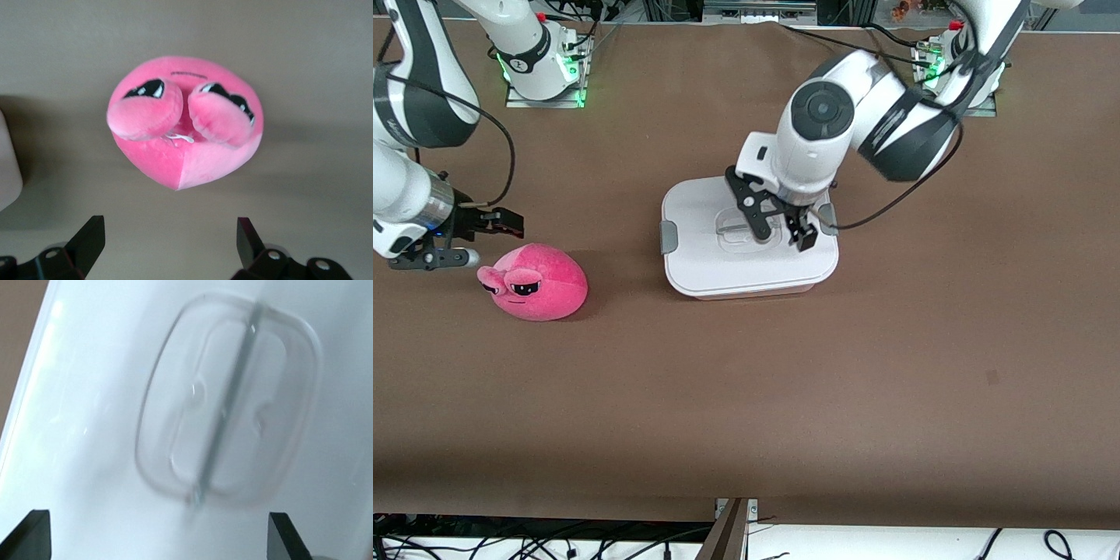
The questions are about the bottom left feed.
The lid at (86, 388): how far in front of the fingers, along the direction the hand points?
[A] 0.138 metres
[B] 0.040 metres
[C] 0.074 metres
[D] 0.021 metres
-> C
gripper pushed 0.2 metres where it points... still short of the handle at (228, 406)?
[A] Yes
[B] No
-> B
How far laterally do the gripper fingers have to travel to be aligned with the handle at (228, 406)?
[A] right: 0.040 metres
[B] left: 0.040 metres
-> A
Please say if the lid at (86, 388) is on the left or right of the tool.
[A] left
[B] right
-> A
